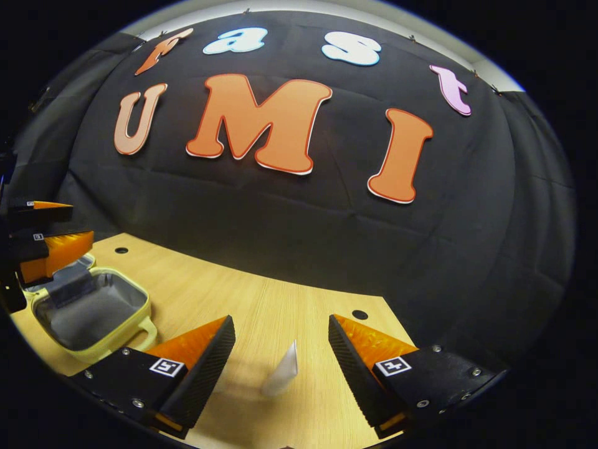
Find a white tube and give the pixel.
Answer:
[282,374]

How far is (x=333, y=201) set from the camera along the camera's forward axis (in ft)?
1.715

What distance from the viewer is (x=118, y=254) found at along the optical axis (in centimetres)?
46.5

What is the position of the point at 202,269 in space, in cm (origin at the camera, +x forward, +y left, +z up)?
(57.7, 30.9, -16.2)

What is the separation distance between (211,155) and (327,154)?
308 mm

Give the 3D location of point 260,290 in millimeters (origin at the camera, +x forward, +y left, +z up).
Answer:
(559, 111, -222)

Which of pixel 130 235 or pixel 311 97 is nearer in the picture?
pixel 311 97

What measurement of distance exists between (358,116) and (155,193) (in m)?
0.659

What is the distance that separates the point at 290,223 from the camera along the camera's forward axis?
0.551 metres

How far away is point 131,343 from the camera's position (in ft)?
0.665

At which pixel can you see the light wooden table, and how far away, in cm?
(227, 293), 49.6 cm

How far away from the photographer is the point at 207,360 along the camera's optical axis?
0.075 meters

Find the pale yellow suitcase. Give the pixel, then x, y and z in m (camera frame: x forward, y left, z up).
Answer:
(145, 298), at (0.296, 0.312, -0.172)

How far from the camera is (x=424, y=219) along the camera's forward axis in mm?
542

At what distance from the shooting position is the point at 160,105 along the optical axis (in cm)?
41.7

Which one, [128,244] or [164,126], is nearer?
[164,126]

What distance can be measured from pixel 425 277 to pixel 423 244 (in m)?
0.162

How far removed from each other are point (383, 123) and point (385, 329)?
657 millimetres

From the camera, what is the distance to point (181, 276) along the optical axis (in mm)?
499
